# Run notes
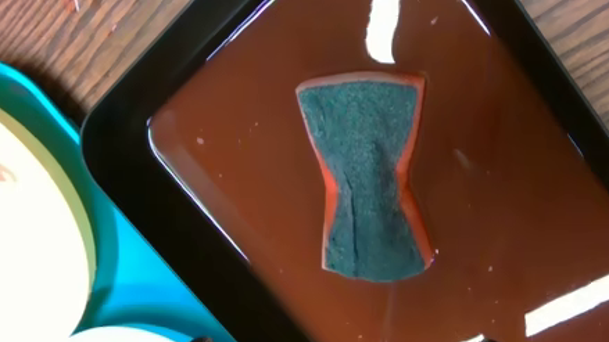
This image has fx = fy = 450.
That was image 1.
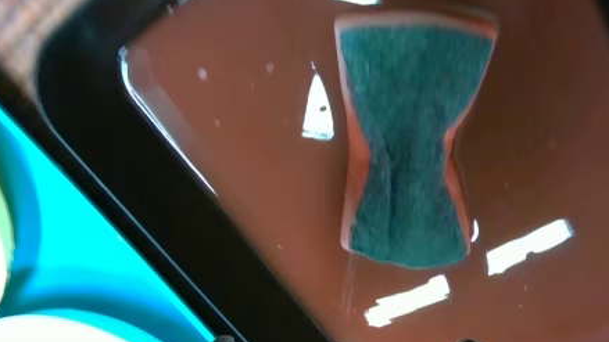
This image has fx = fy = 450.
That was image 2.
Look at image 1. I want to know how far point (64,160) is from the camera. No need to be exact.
It's about 0.26 m away.
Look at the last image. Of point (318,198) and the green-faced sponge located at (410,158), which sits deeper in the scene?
Point (318,198), I'd say.
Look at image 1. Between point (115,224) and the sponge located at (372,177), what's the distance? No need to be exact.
Close to 0.17 m.
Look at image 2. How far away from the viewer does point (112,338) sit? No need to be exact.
Around 0.25 m.
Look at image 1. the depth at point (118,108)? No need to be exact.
It's about 0.22 m away.
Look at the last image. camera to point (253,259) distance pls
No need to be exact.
0.22 m from the camera.
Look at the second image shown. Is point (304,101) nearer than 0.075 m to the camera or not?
No
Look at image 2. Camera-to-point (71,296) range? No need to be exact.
0.25 m from the camera.
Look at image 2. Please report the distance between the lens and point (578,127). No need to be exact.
I'd say 0.17 m.
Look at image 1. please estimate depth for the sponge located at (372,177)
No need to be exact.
It's 0.19 m away.
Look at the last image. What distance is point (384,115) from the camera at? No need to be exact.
Estimated at 0.15 m.
